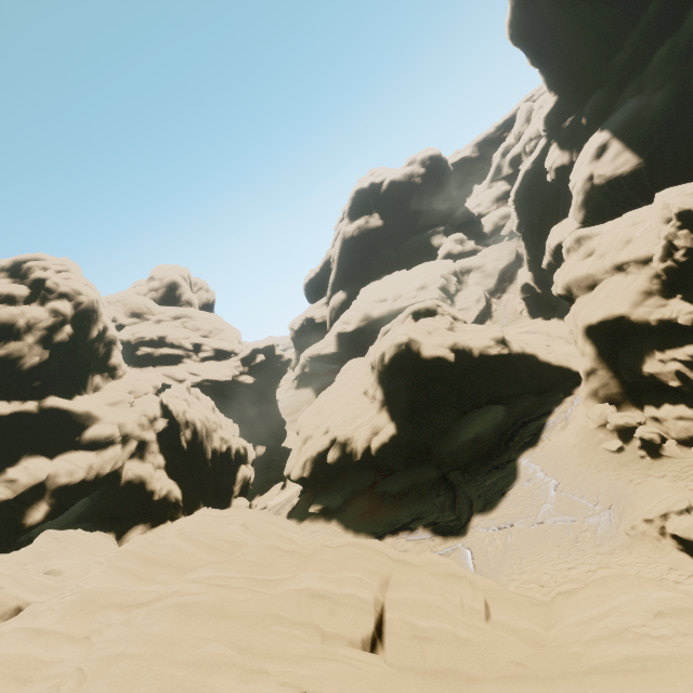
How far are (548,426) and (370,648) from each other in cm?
2394

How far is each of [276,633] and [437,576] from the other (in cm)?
533

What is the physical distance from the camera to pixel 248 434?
5381cm

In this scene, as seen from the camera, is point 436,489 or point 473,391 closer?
point 436,489

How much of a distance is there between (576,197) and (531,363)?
19122mm

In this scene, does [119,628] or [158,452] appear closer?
[119,628]

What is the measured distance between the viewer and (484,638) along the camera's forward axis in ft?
27.2

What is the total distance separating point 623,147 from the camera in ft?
101

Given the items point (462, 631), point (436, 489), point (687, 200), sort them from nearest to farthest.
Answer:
point (462, 631), point (687, 200), point (436, 489)

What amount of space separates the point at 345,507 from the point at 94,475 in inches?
817

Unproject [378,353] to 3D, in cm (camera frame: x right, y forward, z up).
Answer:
(288, 3122, -63)

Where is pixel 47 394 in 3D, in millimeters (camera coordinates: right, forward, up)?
(-26313, 30453, -4235)

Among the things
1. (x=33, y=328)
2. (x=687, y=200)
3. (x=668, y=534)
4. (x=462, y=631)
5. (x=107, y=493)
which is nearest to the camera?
(x=462, y=631)

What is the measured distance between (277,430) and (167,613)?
53534 mm

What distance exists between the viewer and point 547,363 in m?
31.0

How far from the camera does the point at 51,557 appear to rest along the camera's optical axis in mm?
20766

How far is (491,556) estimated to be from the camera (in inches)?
744

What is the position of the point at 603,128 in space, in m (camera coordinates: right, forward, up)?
(24.98, 33.66, 21.19)

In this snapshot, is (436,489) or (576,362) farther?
(576,362)

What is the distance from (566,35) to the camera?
37469 millimetres

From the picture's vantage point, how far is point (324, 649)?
5.57 meters

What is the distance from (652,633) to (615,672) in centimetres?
138

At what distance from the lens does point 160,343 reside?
59562mm
